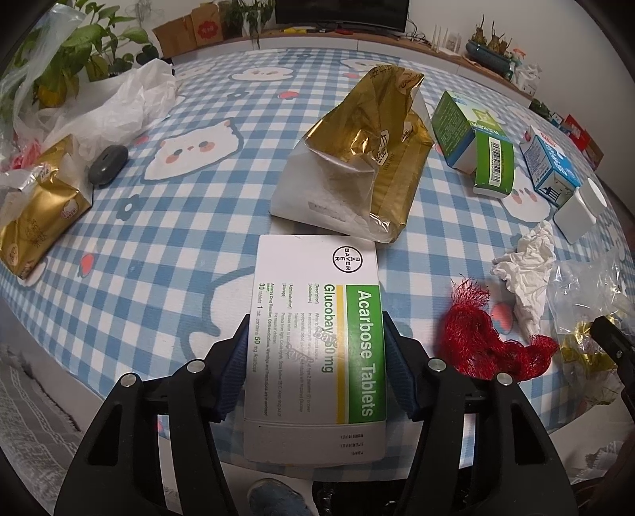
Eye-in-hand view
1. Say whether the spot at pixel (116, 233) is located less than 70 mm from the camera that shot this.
No
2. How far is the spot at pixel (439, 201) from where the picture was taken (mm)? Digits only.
170
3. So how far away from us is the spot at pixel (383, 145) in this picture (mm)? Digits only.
161
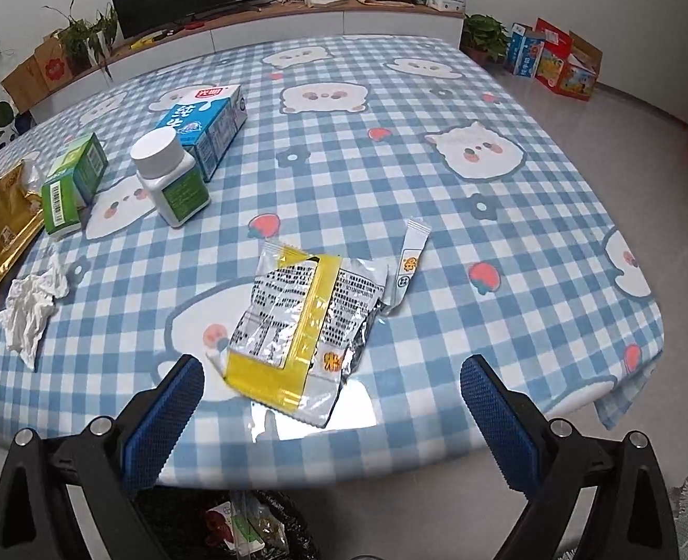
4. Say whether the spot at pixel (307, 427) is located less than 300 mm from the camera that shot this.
Yes
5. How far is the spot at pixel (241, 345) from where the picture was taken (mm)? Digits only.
165
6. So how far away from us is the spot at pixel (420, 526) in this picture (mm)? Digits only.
471
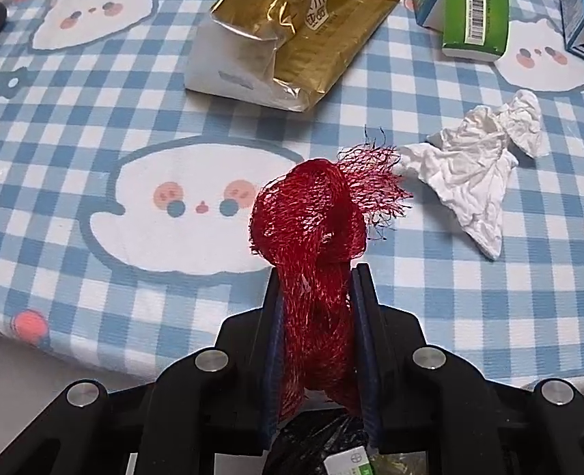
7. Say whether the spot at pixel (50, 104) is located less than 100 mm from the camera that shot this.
No
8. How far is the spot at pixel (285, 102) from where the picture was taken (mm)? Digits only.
193
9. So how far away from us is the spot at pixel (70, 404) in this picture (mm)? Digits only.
68
